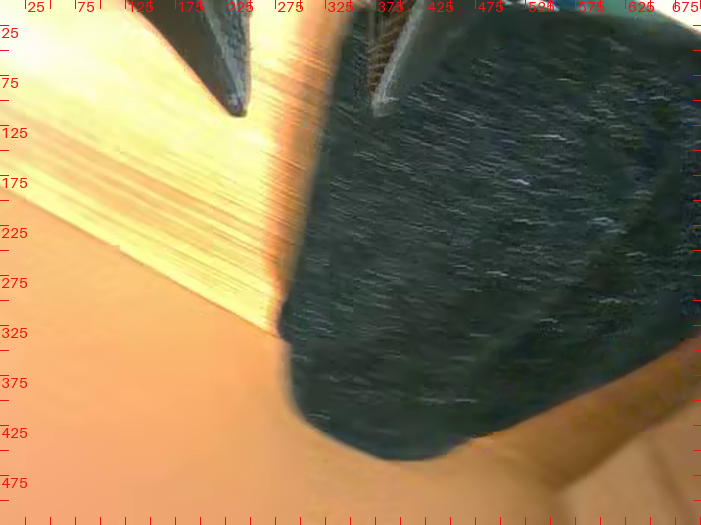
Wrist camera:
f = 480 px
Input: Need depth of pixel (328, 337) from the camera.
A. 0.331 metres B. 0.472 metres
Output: A.
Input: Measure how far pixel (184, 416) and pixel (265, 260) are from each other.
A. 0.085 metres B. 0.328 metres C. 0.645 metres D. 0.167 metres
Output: D.
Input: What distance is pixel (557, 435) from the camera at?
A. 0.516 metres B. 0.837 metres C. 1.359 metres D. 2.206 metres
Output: A.
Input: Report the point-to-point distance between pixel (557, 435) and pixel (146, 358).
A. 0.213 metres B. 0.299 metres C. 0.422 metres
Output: C.
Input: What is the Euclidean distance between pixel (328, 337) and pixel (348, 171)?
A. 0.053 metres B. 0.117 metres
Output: B.
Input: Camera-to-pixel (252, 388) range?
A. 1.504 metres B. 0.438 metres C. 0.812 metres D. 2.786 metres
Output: B.
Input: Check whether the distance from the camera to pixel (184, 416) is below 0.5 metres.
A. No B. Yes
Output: B.
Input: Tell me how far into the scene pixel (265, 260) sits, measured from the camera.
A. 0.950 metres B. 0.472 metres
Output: B.
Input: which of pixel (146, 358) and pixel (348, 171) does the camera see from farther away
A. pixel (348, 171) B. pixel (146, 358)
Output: B.
